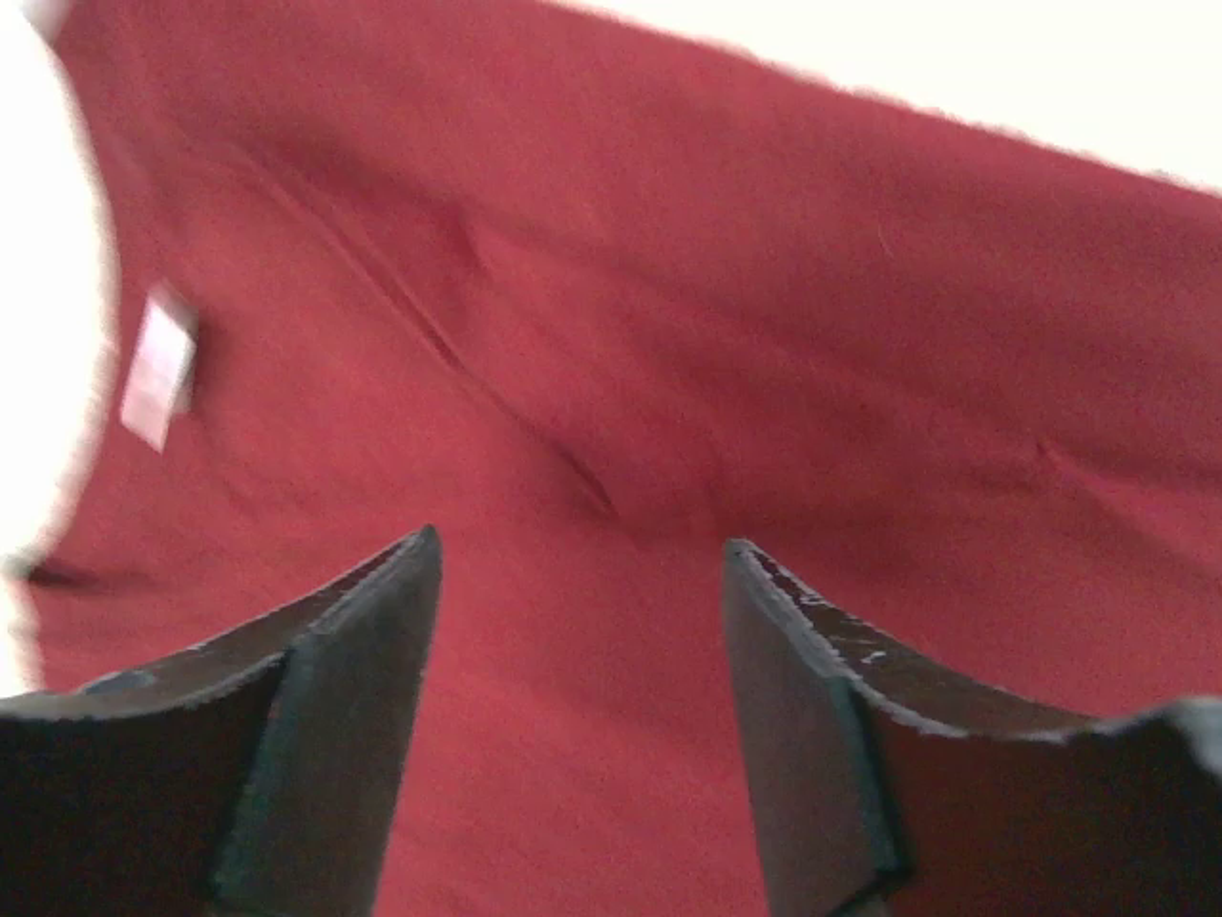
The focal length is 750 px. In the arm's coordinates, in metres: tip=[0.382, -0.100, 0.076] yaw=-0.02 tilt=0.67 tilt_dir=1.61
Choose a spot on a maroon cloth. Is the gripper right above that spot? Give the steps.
Maroon cloth: pixel (596, 297)
Going straight down, the gripper lands at: (599, 481)
Gap right in the image: about -0.001 m
Gap up in the image: about 0.050 m
Image right, in the arm's axes = (cos(yaw), sin(yaw)) = (cos(-0.02), sin(-0.02)) = (1.000, -0.020)
Image up, in the arm's axes = (-sin(yaw), cos(yaw)) = (0.020, 1.000)
Move = gap right * image right + gap up * image up = -0.001 * (1.000, -0.020) + 0.050 * (0.020, 1.000) = (0.000, 0.050) m
New position = tip + move = (0.382, -0.100) + (0.000, 0.050) = (0.382, -0.050) m
Distance to move = sqrt(0.000^2 + 0.050^2) = 0.050 m
Lined up (within 0.02 m)? 0.050 >= 0.02, so no
